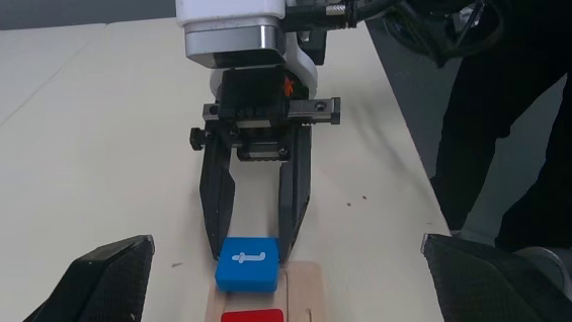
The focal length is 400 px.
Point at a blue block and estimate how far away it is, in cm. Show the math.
Location: (248, 262)
Endpoints: (218, 265), (277, 265)
Span in the image = 277 - 218 = 59 px
True span ≈ 3.2 cm
Depth = focal length × true span / span in the image = 400 × 3.2 / 59 = 21.7 cm
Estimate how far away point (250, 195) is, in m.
0.282
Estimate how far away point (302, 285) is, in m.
0.216
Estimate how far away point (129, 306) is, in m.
0.085
